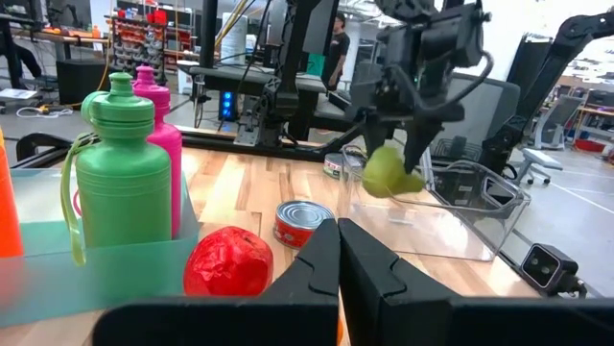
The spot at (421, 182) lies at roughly 0.459 m from the camera.
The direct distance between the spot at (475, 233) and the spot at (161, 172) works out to 0.400 m.
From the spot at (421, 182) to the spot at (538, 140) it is 4.020 m.
